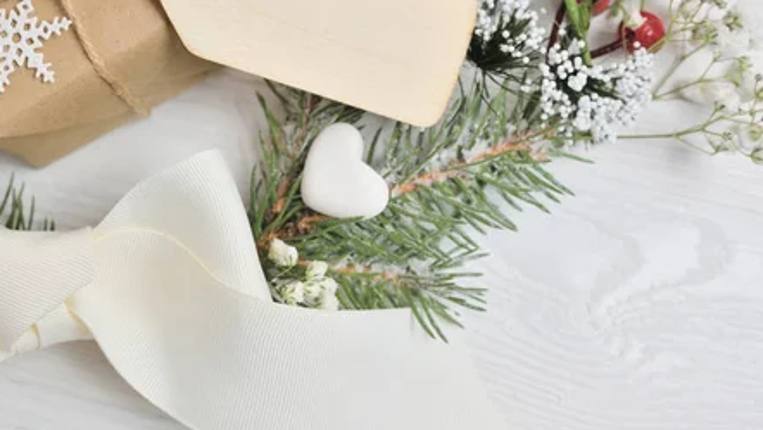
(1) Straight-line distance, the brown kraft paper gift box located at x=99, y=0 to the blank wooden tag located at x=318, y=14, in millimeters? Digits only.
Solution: 60
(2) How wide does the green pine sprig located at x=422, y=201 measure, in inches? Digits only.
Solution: 2.4
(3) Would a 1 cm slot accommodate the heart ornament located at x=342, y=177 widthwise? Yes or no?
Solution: no
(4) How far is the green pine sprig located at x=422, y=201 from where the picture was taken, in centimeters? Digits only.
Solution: 38.2
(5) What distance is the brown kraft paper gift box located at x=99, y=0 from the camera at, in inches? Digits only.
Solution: 14.3
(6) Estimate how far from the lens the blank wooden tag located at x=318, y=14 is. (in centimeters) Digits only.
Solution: 36.5
